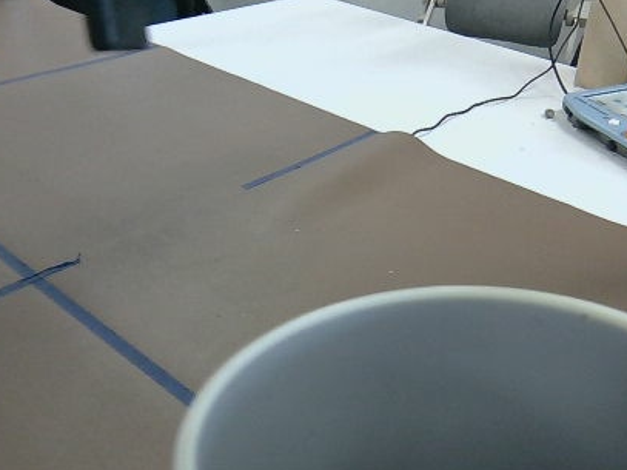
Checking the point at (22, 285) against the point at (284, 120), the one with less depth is the point at (22, 285).
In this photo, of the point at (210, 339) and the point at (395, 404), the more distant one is the point at (210, 339).
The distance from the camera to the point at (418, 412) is 0.143 m.
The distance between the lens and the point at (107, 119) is 0.820 m.
